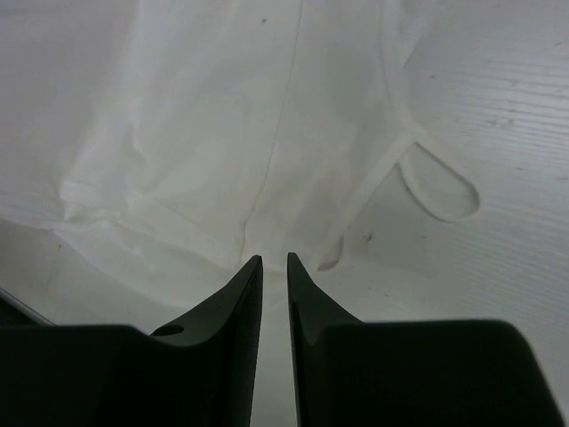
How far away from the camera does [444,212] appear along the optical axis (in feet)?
0.609

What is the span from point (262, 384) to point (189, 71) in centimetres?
22.7

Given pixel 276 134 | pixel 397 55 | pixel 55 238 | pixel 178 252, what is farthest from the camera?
pixel 55 238

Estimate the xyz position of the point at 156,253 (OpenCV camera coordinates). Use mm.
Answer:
(-102, 30, 277)

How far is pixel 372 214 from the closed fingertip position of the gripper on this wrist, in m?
0.079

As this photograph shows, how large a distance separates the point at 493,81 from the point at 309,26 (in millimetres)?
106

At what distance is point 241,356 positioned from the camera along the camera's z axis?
0.277ft

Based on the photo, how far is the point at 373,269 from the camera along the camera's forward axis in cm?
20.5

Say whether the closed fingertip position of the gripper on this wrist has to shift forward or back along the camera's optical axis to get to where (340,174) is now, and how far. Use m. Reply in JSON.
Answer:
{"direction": "forward", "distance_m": 0.059}

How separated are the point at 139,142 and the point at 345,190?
16.9 cm

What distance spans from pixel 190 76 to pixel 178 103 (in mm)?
22

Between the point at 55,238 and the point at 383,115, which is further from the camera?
the point at 55,238

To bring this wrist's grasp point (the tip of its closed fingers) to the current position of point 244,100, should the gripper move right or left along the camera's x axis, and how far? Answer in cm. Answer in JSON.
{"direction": "left", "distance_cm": 2.2}

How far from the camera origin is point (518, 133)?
0.552 ft

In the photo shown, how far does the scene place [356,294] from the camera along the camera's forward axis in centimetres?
21.1

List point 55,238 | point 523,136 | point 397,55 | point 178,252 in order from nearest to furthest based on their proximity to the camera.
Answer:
point 523,136 → point 397,55 → point 178,252 → point 55,238

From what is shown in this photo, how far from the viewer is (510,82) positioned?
16.7 centimetres

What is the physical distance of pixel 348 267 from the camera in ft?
0.693

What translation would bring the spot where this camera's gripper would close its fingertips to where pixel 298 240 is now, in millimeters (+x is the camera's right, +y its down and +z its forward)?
(13, -4, 75)

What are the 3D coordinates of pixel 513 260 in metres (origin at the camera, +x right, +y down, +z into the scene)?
(0.115, 0.022, 0.174)

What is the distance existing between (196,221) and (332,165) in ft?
0.361

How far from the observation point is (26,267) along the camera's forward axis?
356mm

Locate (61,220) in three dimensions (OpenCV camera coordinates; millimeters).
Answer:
(-210, 3, 324)

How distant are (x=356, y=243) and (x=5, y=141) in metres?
0.366

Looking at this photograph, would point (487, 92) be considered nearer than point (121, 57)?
Yes

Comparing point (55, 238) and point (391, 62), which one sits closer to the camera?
point (391, 62)

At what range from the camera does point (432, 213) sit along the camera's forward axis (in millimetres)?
188
